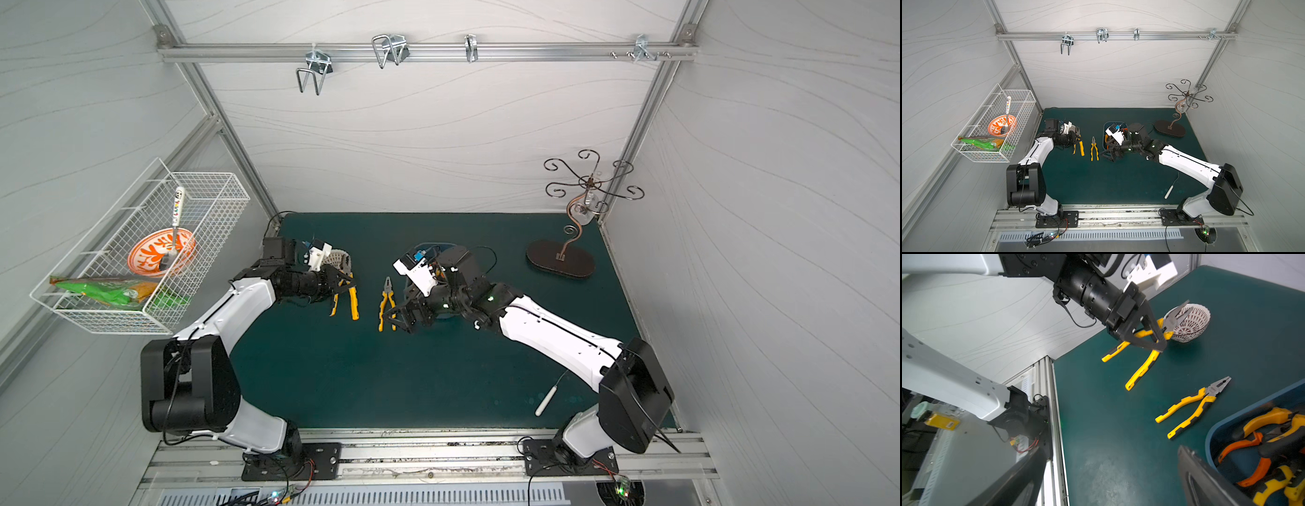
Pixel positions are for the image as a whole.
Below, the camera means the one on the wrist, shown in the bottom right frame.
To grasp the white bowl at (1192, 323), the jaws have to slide right.
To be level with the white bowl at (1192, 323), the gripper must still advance 14 in.
